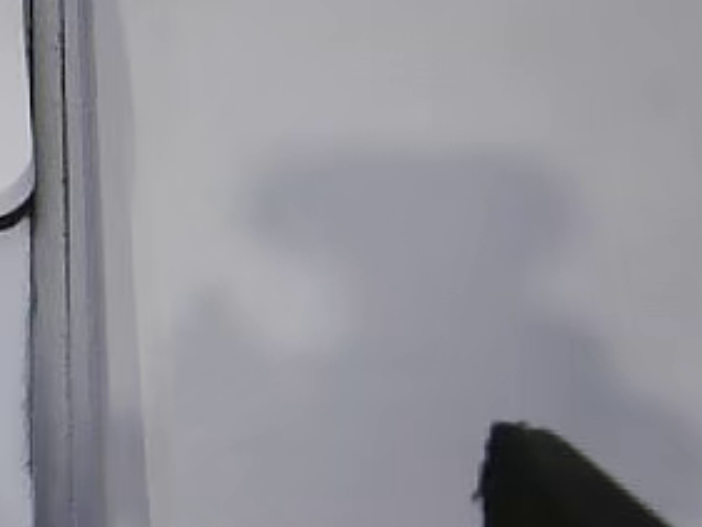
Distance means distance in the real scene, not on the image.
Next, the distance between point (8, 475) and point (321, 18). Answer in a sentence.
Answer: The distance is about 19.9cm.
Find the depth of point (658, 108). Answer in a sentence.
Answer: It's 41.6cm away.
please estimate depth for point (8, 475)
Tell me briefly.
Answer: About 31.1cm from the camera.
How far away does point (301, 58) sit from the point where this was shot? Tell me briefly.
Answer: 41.7cm.
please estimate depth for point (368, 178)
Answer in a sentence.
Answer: It's about 38.9cm away.
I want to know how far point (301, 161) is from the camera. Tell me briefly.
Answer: Roughly 39.1cm from the viewpoint.
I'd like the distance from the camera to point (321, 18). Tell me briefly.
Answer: Roughly 42.8cm from the viewpoint.
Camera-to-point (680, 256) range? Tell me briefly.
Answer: 38.2cm or so.
